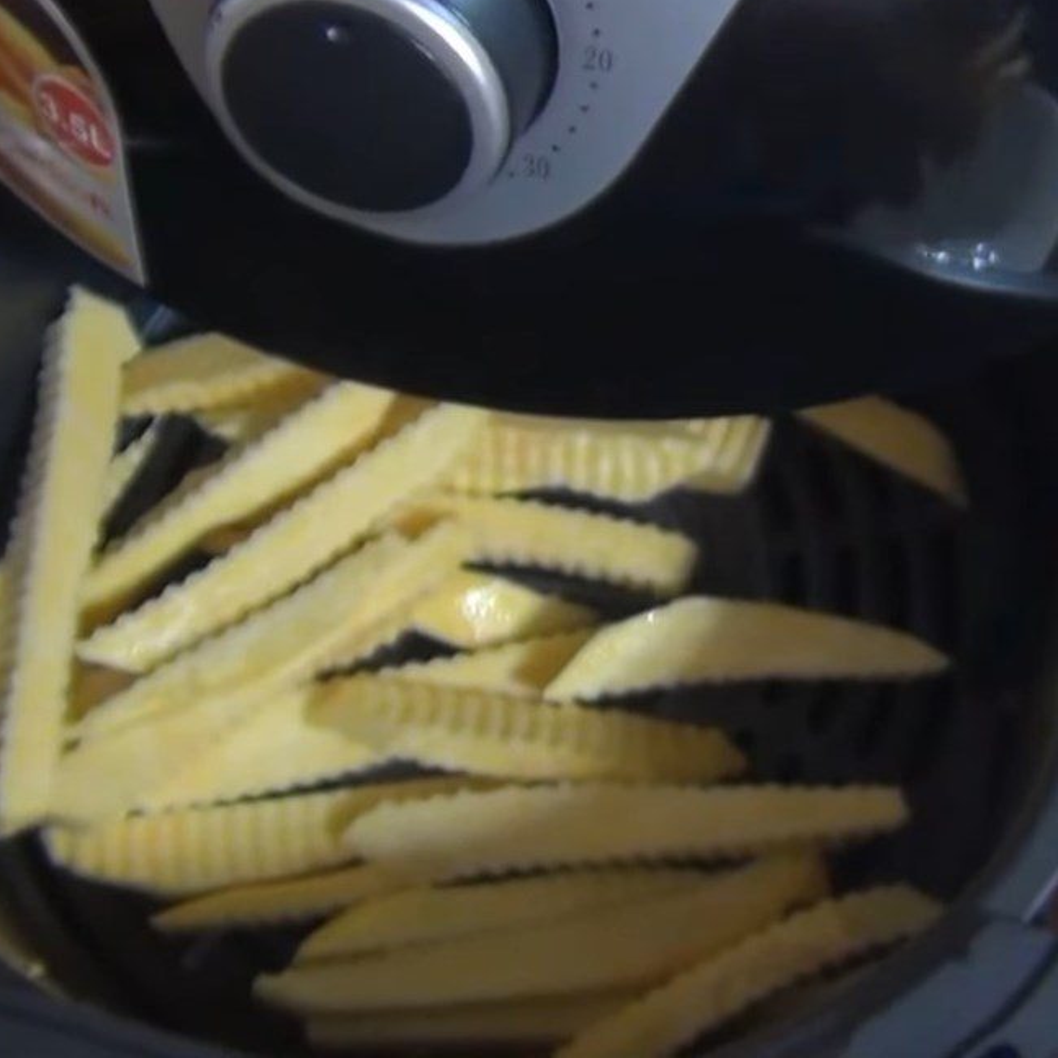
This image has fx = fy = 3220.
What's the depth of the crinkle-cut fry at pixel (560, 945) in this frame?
56.4 centimeters

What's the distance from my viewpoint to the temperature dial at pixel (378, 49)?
43.2 centimeters

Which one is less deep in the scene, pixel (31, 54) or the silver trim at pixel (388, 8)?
the silver trim at pixel (388, 8)

